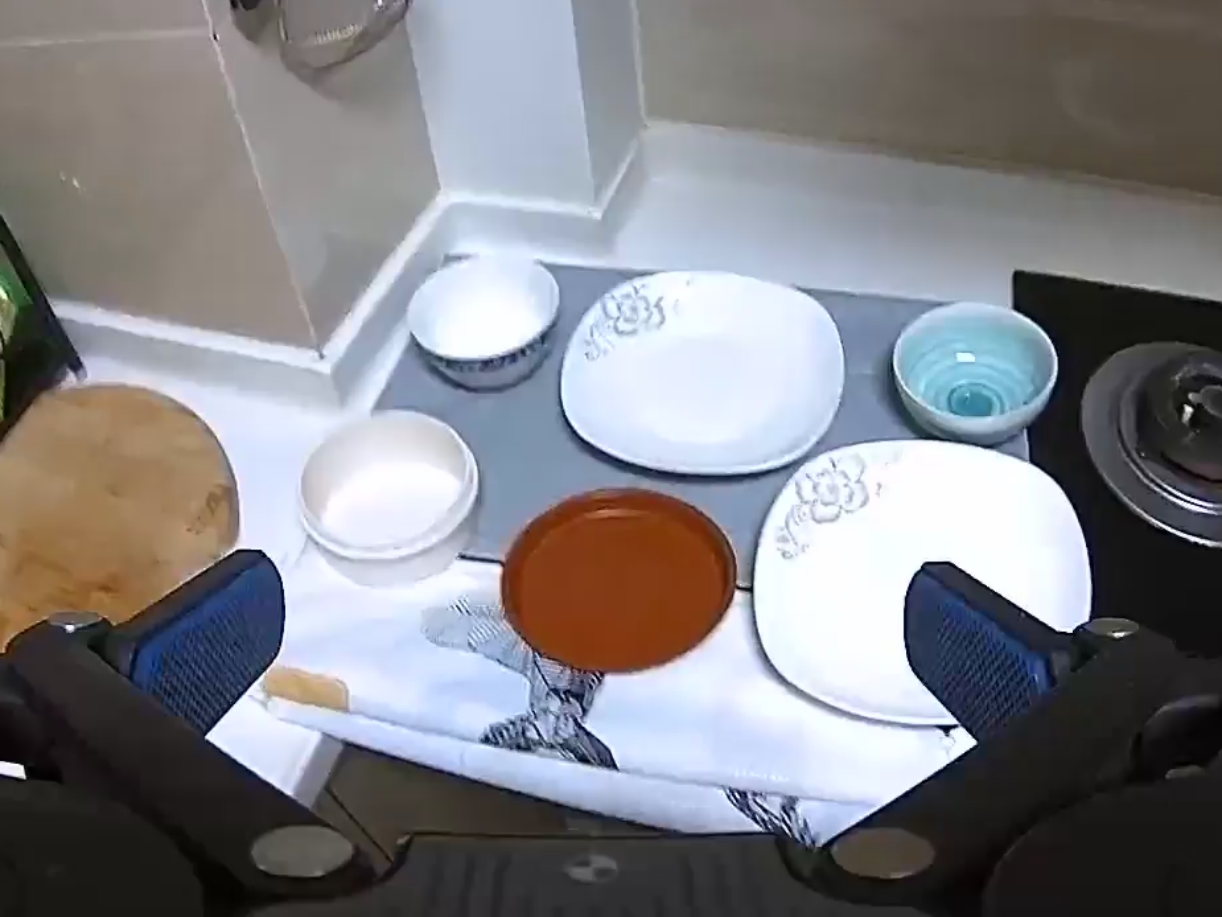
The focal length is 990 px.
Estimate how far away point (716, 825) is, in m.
0.493
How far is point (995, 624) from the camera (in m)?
0.111
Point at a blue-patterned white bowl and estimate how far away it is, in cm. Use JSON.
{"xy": [975, 369], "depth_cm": 70.5}
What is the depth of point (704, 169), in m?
0.937
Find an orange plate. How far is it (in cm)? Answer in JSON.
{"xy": [616, 578], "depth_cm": 61.4}
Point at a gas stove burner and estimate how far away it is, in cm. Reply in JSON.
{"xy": [1188, 435], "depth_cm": 60.9}
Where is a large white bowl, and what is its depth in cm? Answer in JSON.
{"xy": [389, 494], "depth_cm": 66.8}
